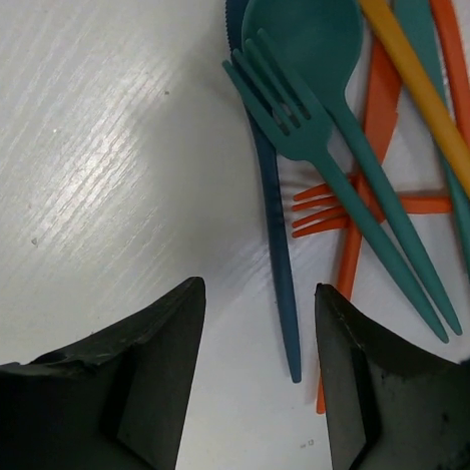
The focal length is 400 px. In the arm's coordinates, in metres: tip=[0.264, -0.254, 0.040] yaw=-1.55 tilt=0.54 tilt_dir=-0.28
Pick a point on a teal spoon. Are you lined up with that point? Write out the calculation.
Teal spoon: at (317, 34)
Where the gripper would land: (250, 261)
Error right in the picture ≈ 0.022 m
Error up in the picture ≈ 0.088 m
Picture right, in the arm's axes = (cos(yaw), sin(yaw)) = (cos(-1.55), sin(-1.55)) = (0.021, -1.000)
Picture up, in the arm's axes = (-sin(yaw), cos(yaw)) = (1.000, 0.021)
Move = error right · picture right + error up · picture up = 0.022 · (0.021, -1.000) + 0.088 · (1.000, 0.021) = (0.088, -0.020) m
Target = tip + move = (0.264, -0.254) + (0.088, -0.020) = (0.352, -0.274) m
Length of the move = √(0.088² + (-0.020)²) = 0.090 m
Lined up (within 0.02 m)? 0.090 ≥ 0.02, so no
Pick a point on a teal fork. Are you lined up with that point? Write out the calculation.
Teal fork: at (297, 124)
Where the gripper would land: (250, 261)
Error right in the picture ≈ 0.017 m
Error up in the picture ≈ 0.058 m
Picture right, in the arm's axes = (cos(yaw), sin(yaw)) = (cos(-1.55), sin(-1.55)) = (0.021, -1.000)
Picture up, in the arm's axes = (-sin(yaw), cos(yaw)) = (1.000, 0.021)
Move = error right · picture right + error up · picture up = 0.017 · (0.021, -1.000) + 0.058 · (1.000, 0.021) = (0.058, -0.016) m
Target = tip + move = (0.264, -0.254) + (0.058, -0.016) = (0.322, -0.270) m
Length of the move = √(0.058² + (-0.016)²) = 0.060 m
Lined up (within 0.02 m)? 0.060 ≥ 0.02, so no
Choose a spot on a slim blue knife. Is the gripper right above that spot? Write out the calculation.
Slim blue knife: at (292, 336)
Where the gripper would land: (250, 261)
Error right in the picture ≈ 0.019 m
Error up in the picture ≈ -0.039 m
Picture right, in the arm's axes = (cos(yaw), sin(yaw)) = (cos(-1.55), sin(-1.55)) = (0.021, -1.000)
Picture up, in the arm's axes = (-sin(yaw), cos(yaw)) = (1.000, 0.021)
Move = error right · picture right + error up · picture up = 0.019 · (0.021, -1.000) + (-0.039) · (1.000, 0.021) = (-0.039, -0.020) m
Target = tip + move = (0.264, -0.254) + (-0.039, -0.020) = (0.225, -0.274) m
Length of the move = √((-0.039)² + (-0.020)²) = 0.044 m
Lined up (within 0.02 m)? 0.044 ≥ 0.02, so no
